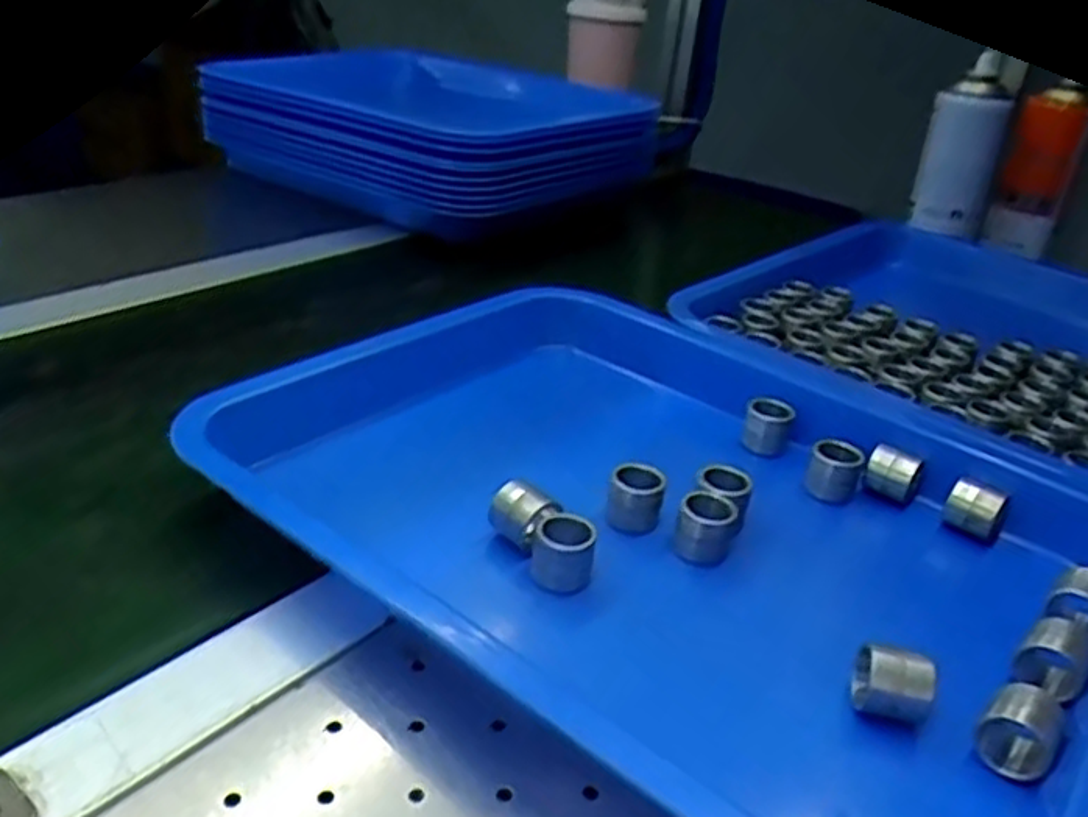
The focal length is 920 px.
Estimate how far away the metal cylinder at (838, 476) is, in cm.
47.0
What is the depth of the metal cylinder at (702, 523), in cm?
41.4
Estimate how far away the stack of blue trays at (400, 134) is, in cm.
93.0
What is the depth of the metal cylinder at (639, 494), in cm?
43.3
